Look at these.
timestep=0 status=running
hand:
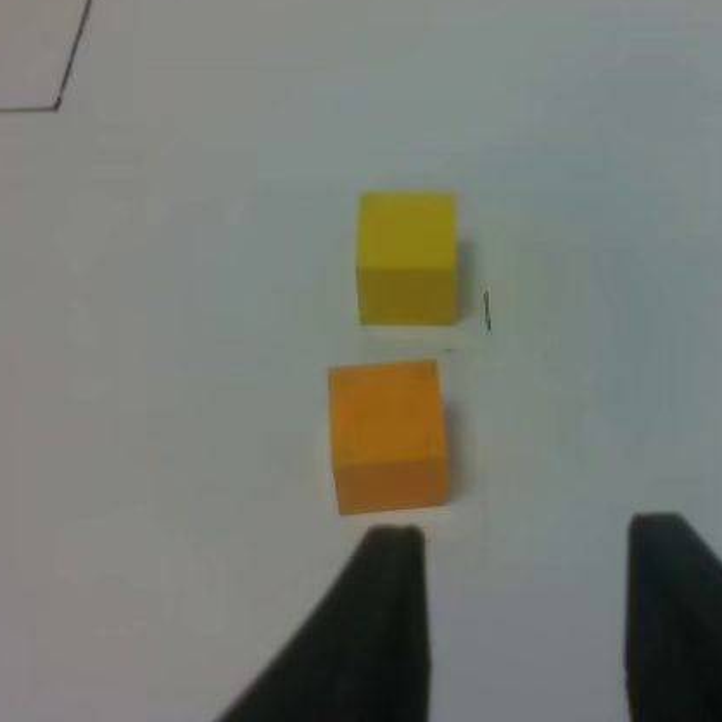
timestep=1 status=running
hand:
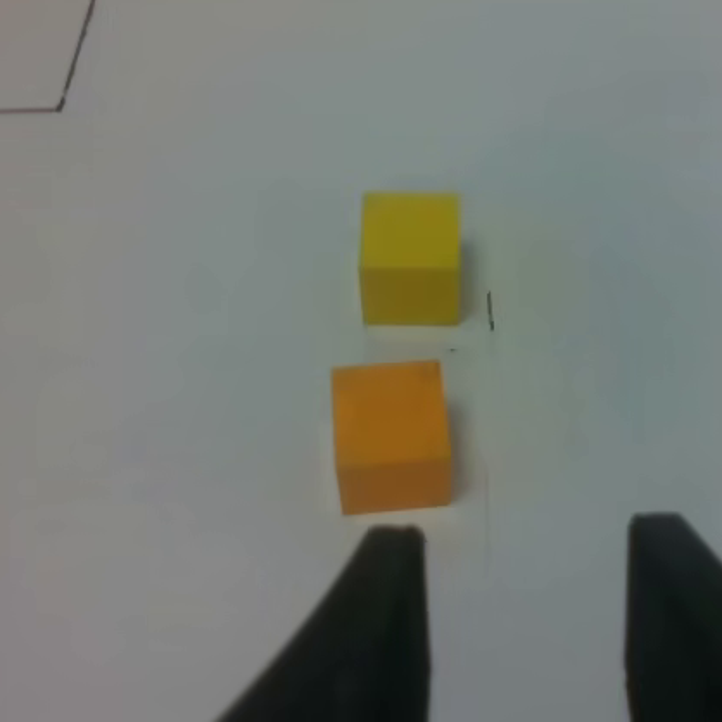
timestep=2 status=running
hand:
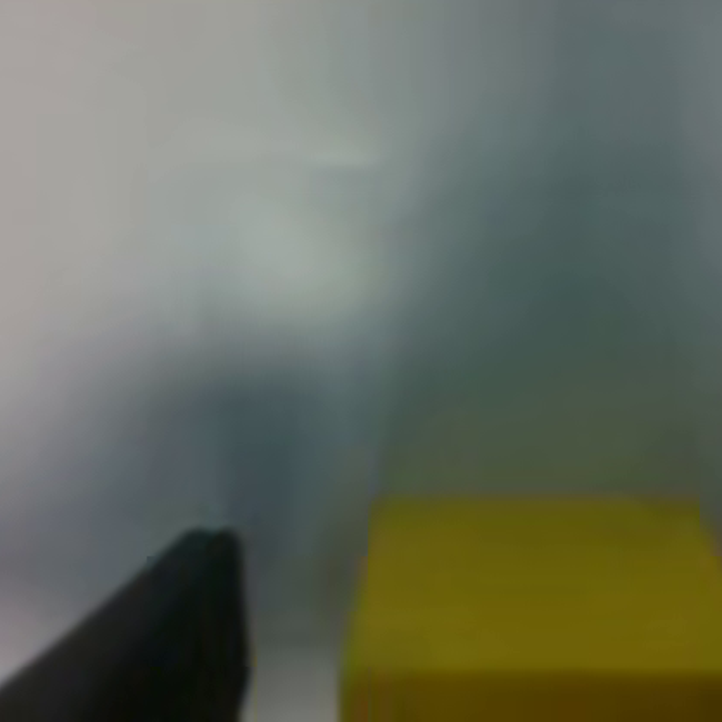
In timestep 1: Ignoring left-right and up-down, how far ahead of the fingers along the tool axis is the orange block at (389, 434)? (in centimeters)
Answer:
The orange block at (389, 434) is 21.6 cm ahead.
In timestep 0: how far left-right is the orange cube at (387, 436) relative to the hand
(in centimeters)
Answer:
Best guess: 2.8 cm left.
